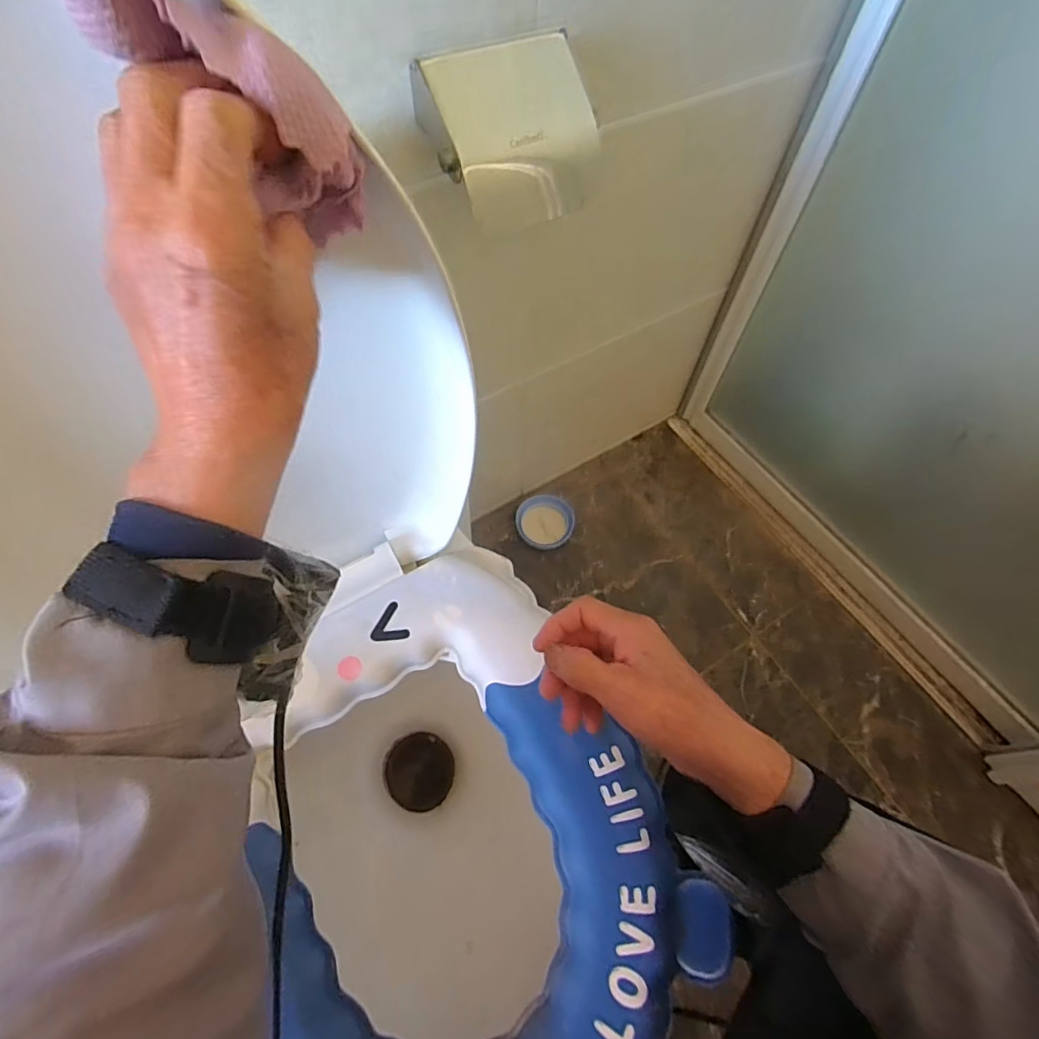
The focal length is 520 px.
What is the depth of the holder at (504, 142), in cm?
41.6
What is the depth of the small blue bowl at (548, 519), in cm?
99.5
